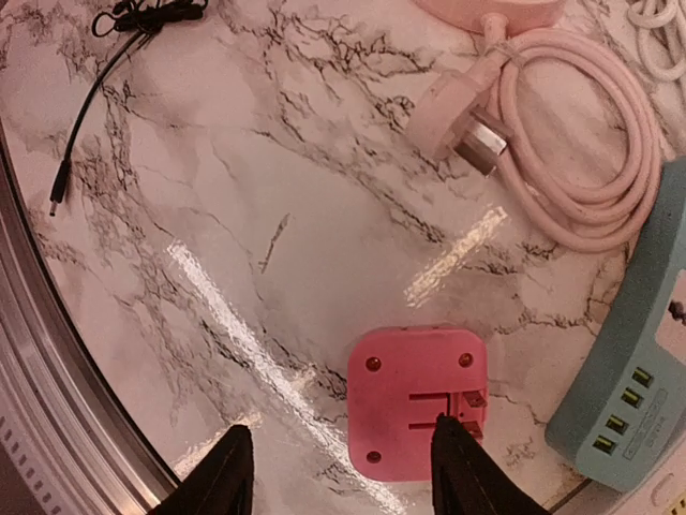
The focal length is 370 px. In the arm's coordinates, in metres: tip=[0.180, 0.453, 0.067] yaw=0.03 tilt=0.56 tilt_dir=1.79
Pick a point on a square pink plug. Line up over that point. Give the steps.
Square pink plug: pixel (414, 401)
Where the gripper would land: (350, 397)
Error right in the picture ~ 0.025 m
Error up in the picture ~ -0.002 m
Picture right, in the arm's axes = (cos(yaw), sin(yaw)) = (cos(0.03), sin(0.03)) = (1.000, 0.030)
Picture up, in the arm's axes = (-sin(yaw), cos(yaw)) = (-0.030, 1.000)
Move = error right * picture right + error up * picture up = 0.025 * (1.000, 0.030) + (-0.002) * (-0.030, 1.000) = (0.025, -0.001) m
Target = tip + move = (0.180, 0.453) + (0.025, -0.001) = (0.205, 0.452) m
Distance to move = sqrt(0.025**2 + (-0.001)**2) = 0.025 m
Lined up before the move (within 0.02 m)? 0.025 >= 0.02, so no
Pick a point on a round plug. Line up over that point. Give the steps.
Round plug: pixel (457, 118)
Where the gripper would land: (350, 397)
Error right in the picture ~ 0.041 m
Error up in the picture ~ 0.102 m
Picture right, in the arm's axes = (cos(yaw), sin(yaw)) = (cos(0.03), sin(0.03)) = (1.000, 0.030)
Picture up, in the arm's axes = (-sin(yaw), cos(yaw)) = (-0.030, 1.000)
Move = error right * picture right + error up * picture up = 0.041 * (1.000, 0.030) + 0.102 * (-0.030, 1.000) = (0.038, 0.103) m
Target = tip + move = (0.180, 0.453) + (0.038, 0.103) = (0.218, 0.556) m
Distance to move = sqrt(0.038**2 + 0.103**2) = 0.110 m
Lined up before the move (within 0.02 m)? 0.110 >= 0.02, so no
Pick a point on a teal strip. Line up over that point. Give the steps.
Teal strip: pixel (634, 354)
Where the gripper would land: (350, 397)
Error right in the picture ~ 0.114 m
Error up in the picture ~ 0.013 m
Picture right, in the arm's axes = (cos(yaw), sin(yaw)) = (cos(0.03), sin(0.03)) = (1.000, 0.030)
Picture up, in the arm's axes = (-sin(yaw), cos(yaw)) = (-0.030, 1.000)
Move = error right * picture right + error up * picture up = 0.114 * (1.000, 0.030) + 0.013 * (-0.030, 1.000) = (0.114, 0.016) m
Target = tip + move = (0.180, 0.453) + (0.114, 0.016) = (0.294, 0.469) m
Distance to move = sqrt(0.114**2 + 0.016**2) = 0.115 m
Lined up before the move (within 0.02 m)? 0.115 >= 0.02, so no
